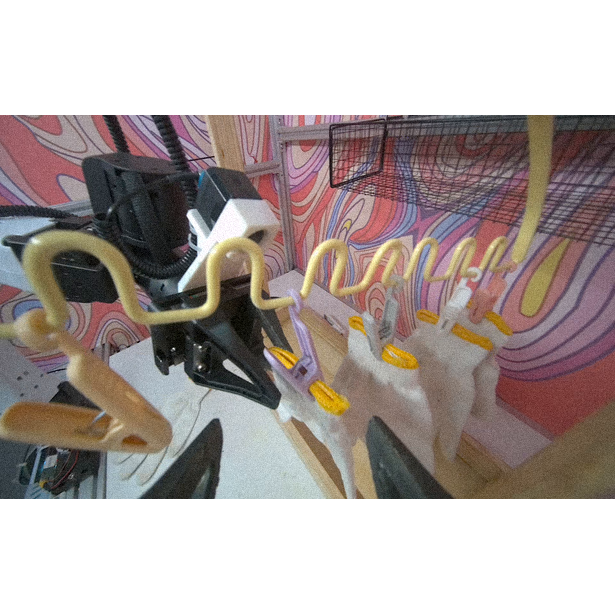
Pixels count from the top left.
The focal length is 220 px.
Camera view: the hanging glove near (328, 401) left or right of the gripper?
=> right
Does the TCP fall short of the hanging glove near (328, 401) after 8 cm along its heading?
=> no
